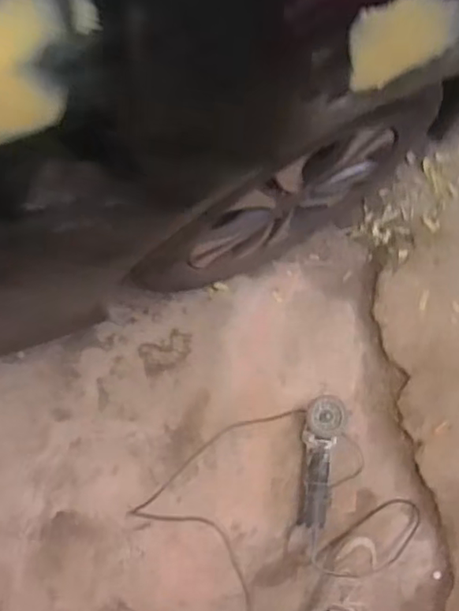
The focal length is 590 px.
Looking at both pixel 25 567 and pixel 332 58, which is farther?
pixel 25 567

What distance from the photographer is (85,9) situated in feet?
1.58

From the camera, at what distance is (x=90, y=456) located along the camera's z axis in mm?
1316

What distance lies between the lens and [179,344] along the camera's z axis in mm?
1373

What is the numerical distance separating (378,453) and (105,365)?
2.243ft

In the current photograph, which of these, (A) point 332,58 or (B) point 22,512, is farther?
(B) point 22,512

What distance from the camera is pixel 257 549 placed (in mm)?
1329

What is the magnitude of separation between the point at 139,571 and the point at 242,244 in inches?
30.20

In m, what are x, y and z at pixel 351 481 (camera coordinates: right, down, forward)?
(0.286, 0.413, 1.335)

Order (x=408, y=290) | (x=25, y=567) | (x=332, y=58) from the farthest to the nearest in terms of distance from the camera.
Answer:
(x=408, y=290) → (x=25, y=567) → (x=332, y=58)

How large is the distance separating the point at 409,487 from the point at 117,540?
69.2 cm

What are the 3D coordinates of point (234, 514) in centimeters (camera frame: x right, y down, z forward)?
(1.2, 49.1, 134.5)

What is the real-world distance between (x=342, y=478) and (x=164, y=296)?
596 millimetres

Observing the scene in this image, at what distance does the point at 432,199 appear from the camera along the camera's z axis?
148.4cm

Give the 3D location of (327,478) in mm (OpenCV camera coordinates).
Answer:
(224, 396, 1300)

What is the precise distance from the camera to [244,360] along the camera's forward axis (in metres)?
1.38

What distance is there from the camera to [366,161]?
1.17 meters

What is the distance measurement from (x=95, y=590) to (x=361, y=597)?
0.58 meters

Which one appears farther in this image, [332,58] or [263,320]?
[263,320]

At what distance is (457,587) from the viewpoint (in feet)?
4.28

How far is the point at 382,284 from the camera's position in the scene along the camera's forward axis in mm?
1443

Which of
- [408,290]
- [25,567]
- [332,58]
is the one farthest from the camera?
[408,290]

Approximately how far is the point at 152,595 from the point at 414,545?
0.63 meters
